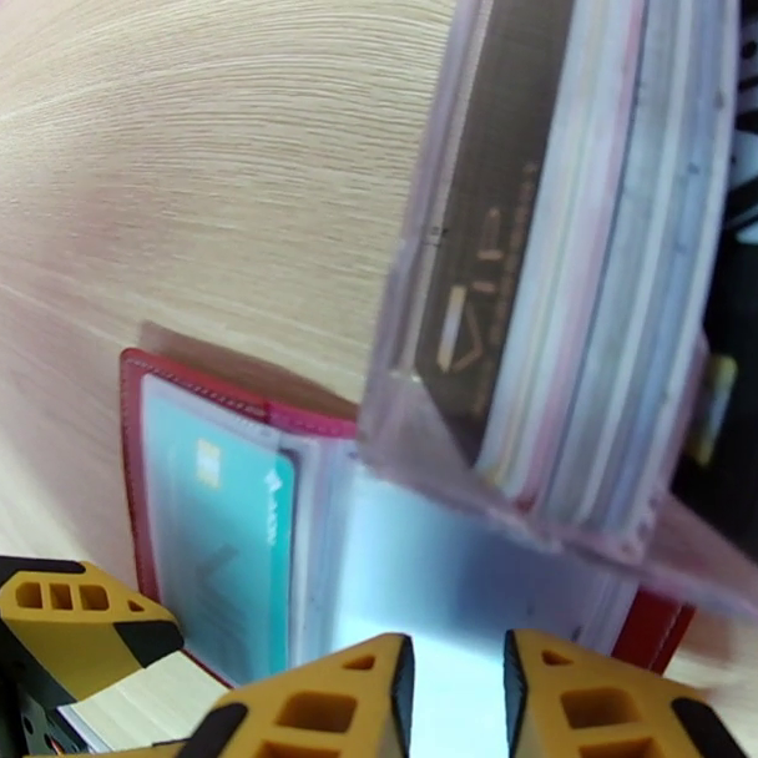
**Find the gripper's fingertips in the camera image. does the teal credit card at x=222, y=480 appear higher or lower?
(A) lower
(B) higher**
B

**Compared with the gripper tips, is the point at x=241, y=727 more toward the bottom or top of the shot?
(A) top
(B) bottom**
B

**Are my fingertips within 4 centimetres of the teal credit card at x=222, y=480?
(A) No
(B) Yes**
A

